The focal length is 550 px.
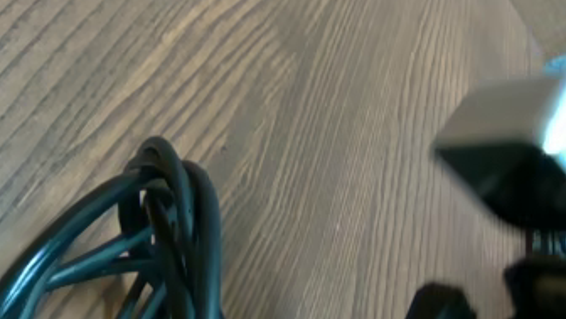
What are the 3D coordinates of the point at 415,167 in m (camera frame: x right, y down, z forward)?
(0.095, 0.007, 0.417)

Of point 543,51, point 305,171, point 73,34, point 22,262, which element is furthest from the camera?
point 543,51

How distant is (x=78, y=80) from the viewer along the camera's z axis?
216 mm

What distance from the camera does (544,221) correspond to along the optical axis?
0.521 ft

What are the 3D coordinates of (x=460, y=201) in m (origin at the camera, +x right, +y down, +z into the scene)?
(0.139, 0.035, 0.457)

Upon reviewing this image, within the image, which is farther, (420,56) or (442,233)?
(420,56)

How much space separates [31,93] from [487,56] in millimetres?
563

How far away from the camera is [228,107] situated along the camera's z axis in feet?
0.925

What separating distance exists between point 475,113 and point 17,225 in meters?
0.148

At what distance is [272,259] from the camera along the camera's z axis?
265mm

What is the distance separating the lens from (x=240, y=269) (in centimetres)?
24.7

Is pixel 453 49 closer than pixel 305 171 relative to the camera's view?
No

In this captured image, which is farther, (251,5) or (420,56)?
(420,56)

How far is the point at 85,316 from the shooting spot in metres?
0.182

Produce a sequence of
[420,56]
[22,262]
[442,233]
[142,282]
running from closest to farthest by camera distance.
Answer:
1. [22,262]
2. [142,282]
3. [442,233]
4. [420,56]

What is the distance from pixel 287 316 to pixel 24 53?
0.164 metres

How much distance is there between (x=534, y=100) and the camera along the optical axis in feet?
0.483

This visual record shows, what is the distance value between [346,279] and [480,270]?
7.09 inches

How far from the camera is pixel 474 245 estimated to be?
447mm

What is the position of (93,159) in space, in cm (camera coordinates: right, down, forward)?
(-7.5, 0.0, 20.8)

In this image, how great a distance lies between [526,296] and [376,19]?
1.009 ft

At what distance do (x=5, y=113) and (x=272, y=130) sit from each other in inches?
5.83

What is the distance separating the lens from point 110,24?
0.789 feet
